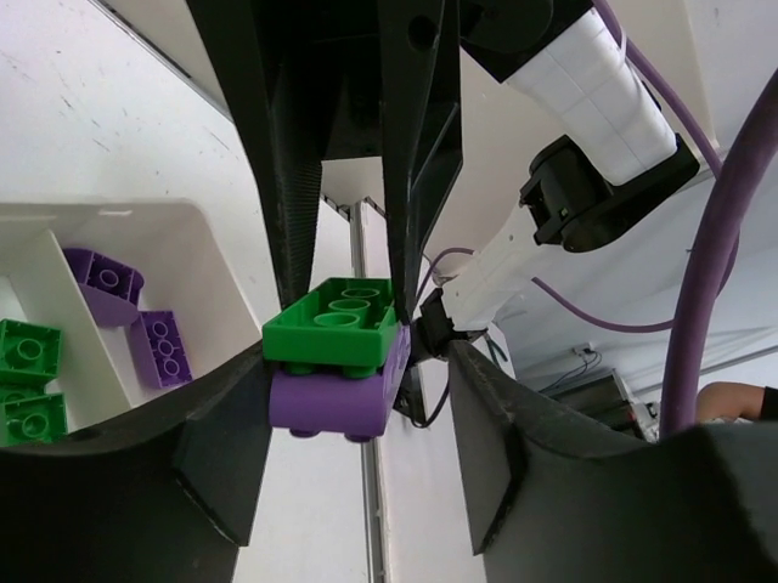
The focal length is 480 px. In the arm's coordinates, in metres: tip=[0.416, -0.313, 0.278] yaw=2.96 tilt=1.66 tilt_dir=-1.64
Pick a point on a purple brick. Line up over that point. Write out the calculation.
Purple brick: at (328, 407)
Going straight down, the gripper lands at: (362, 349)
Offset right in the picture ≈ -0.012 m
Offset up in the picture ≈ -0.029 m
Picture right, in the arm's axes = (cos(yaw), sin(yaw)) = (cos(2.96), sin(2.96)) = (-0.984, 0.181)
Picture up, in the arm's axes = (-sin(yaw), cos(yaw)) = (-0.181, -0.984)
Move = offset right × picture right + offset up × picture up = -0.012 × (-0.984, 0.181) + (-0.029) × (-0.181, -0.984) = (0.017, 0.026) m
Goal = tip + move = (0.416, -0.313) + (0.017, 0.026) = (0.433, -0.287) m
Length of the move = √(0.017² + 0.026²) = 0.031 m
Lined up before moving (within 0.02 m)? 0.031 ≥ 0.02, so no
